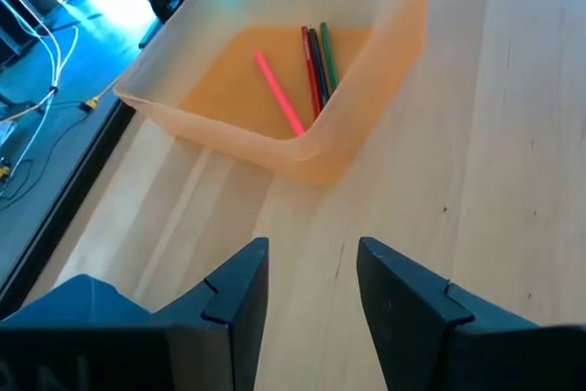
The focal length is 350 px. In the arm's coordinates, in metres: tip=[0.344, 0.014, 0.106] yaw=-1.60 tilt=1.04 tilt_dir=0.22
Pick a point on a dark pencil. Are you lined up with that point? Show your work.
Dark pencil: pixel (313, 32)
Going straight down, the gripper lands at: (379, 347)
Error right in the image ≈ -0.012 m
Error up in the image ≈ 0.300 m
Image right, in the arm's axes = (cos(yaw), sin(yaw)) = (cos(-1.60), sin(-1.60)) = (-0.029, -1.000)
Image up, in the arm's axes = (-sin(yaw), cos(yaw)) = (1.000, -0.029)
Move = error right * image right + error up * image up = -0.012 * (-0.029, -1.000) + 0.300 * (1.000, -0.029) = (0.300, 0.003) m
Goal = tip + move = (0.344, 0.014) + (0.300, 0.003) = (0.644, 0.017) m
Length of the move = sqrt(0.300^2 + 0.003^2) = 0.300 m
Lined up (within 0.02 m)? 0.300 >= 0.02, so no
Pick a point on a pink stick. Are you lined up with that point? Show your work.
Pink stick: pixel (274, 86)
Going straight down, the gripper lands at: (379, 347)
Error right in the image ≈ -0.058 m
Error up in the image ≈ 0.243 m
Image right, in the arm's axes = (cos(yaw), sin(yaw)) = (cos(-1.60), sin(-1.60)) = (-0.029, -1.000)
Image up, in the arm's axes = (-sin(yaw), cos(yaw)) = (1.000, -0.029)
Move = error right * image right + error up * image up = -0.058 * (-0.029, -1.000) + 0.243 * (1.000, -0.029) = (0.245, 0.051) m
Goal = tip + move = (0.344, 0.014) + (0.245, 0.051) = (0.589, 0.065) m
Length of the move = sqrt(0.245^2 + 0.051^2) = 0.250 m
Lined up (within 0.02 m)? 0.250 >= 0.02, so no
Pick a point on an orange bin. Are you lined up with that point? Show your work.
Orange bin: pixel (192, 83)
Going straight down, the gripper lands at: (379, 347)
Error right in the image ≈ -0.162 m
Error up in the image ≈ 0.303 m
Image right, in the arm's axes = (cos(yaw), sin(yaw)) = (cos(-1.60), sin(-1.60)) = (-0.029, -1.000)
Image up, in the arm's axes = (-sin(yaw), cos(yaw)) = (1.000, -0.029)
Move = error right * image right + error up * image up = -0.162 * (-0.029, -1.000) + 0.303 * (1.000, -0.029) = (0.308, 0.153) m
Goal = tip + move = (0.344, 0.014) + (0.308, 0.153) = (0.652, 0.167) m
Length of the move = sqrt(0.308^2 + 0.153^2) = 0.344 m
Lined up (within 0.02 m)? 0.344 >= 0.02, so no
